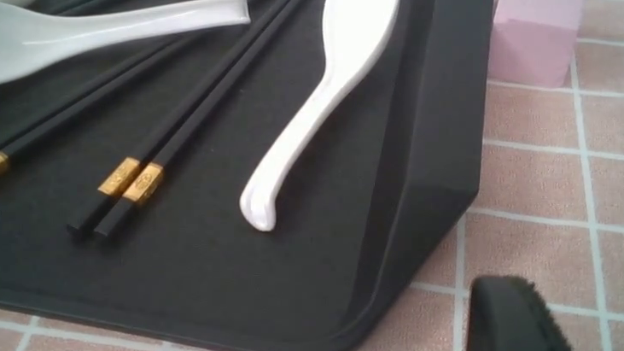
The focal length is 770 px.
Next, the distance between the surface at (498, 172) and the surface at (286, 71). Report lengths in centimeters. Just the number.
11.1
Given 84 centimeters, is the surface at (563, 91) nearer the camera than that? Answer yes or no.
yes
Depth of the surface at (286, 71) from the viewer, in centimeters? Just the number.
37.4
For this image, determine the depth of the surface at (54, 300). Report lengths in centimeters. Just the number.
27.9
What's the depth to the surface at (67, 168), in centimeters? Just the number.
33.4
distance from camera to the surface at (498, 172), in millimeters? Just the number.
337
